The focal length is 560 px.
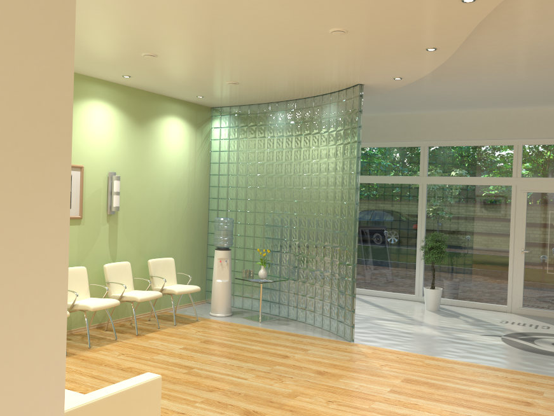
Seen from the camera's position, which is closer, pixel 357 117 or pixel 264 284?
pixel 357 117

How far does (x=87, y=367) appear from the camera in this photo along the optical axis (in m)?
5.95

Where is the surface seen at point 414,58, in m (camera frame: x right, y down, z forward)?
(1.44, -1.56, 5.87)

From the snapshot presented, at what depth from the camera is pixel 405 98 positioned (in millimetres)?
8970

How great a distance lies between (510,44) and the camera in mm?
5714

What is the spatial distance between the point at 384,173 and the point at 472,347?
14.5 feet

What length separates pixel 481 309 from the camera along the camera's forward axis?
987 cm

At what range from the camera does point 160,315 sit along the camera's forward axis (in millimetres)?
8640

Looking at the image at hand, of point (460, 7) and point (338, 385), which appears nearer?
point (460, 7)

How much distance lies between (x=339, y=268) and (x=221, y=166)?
119 inches

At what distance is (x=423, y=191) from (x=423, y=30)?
588cm

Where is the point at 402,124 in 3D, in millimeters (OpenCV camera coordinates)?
(2358, -1574, 10548)

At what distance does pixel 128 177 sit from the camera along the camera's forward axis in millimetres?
8124

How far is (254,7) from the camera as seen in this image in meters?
4.49

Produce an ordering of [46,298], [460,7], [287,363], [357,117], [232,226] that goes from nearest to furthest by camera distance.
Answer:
[46,298] < [460,7] < [287,363] < [357,117] < [232,226]

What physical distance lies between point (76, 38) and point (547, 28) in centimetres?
453

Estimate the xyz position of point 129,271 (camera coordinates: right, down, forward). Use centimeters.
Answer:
(-206, 89, 795)

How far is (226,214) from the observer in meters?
9.50

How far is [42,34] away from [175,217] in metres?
6.91

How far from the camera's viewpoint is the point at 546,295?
9.38 meters

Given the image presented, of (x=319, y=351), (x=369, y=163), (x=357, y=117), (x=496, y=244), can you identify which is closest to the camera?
(x=319, y=351)

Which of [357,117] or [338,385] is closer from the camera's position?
[338,385]

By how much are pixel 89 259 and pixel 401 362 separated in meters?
4.23
